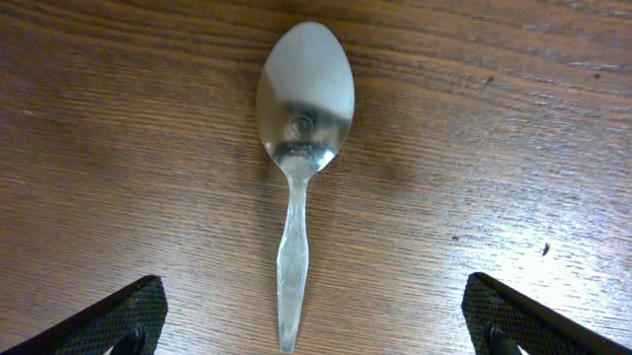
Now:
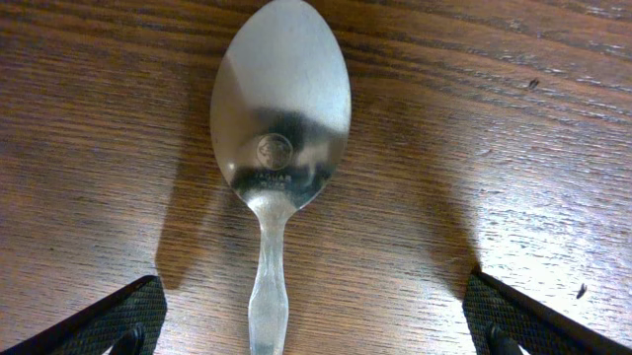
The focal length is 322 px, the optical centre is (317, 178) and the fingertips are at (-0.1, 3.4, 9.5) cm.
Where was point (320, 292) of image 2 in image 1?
[333, 249]
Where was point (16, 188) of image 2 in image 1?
[104, 164]
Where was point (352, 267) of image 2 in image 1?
[358, 228]
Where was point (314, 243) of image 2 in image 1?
[328, 207]
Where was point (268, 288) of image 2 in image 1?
[293, 238]
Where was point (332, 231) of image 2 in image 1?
[342, 197]
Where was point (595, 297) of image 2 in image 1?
[558, 254]
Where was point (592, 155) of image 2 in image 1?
[542, 134]
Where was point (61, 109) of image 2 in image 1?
[143, 104]
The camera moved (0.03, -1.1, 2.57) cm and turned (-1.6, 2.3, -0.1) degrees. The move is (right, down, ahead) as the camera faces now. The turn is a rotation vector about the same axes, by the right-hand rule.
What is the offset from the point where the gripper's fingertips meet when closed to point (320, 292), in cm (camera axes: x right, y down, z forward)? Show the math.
Match in image 1: (333, 249)
Lens distortion: small
Without the rotation = (333, 249) rotated by (1.6, -2.3, 0.1) degrees = (320, 240)
Shift in y = 240 - 292 = -52 px
Pixels from centre = 240 - 178 = 62 px
Depth = (focal length * move down - pixels from centre * move ahead) / shift = (322 * (-1.1) - 62 * 2.57) / (-52) = (-354.2 - 159.34) / (-52) = -513.54 / (-52) = 9.9 cm
Right of the camera = (x - centre x) * depth / focal length = (320 - 317) * 9.9 / 322 = 0.1 cm
Down from the camera = (y - centre y) * depth / focal length = (292 - 178) * 9.9 / 322 = 3.5 cm
Offset = (right, down, depth) - fingertips = (0.1, 3.5, 9.9) - (-0.1, 3.4, 9.5) = (0.2, 0.1, 0.4) cm
Between the fingers? yes
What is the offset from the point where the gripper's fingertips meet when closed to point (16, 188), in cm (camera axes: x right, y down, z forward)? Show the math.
Match in image 1: (104, 164)
Lens distortion: small
Without the rotation = (104, 164) rotated by (1.6, -2.3, 0.1) degrees = (85, 154)
Shift in x = 85 - 16 = 69 px
Pixels from centre = 85 - 317 = -232 px
Depth = (focal length * move right - pixels from centre * move ahead) / shift = (322 * 0.03 - (-232) * 2.57) / 69 = (9.66 - (-596.24)) / 69 = 605.9 / 69 = 8.8 cm
Right of the camera = (x - centre x) * depth / focal length = (16 - 317) * 8.8 / 322 = -8.2 cm
Down from the camera = (y - centre y) * depth / focal length = (188 - 178) * 8.8 / 322 = 0.3 cm
Offset = (right, down, depth) - fingertips = (-8.2, 0.3, 8.8) - (-0.1, 3.4, 9.5) = (-8.1, -3.1, -0.7) cm
Between the fingers? no
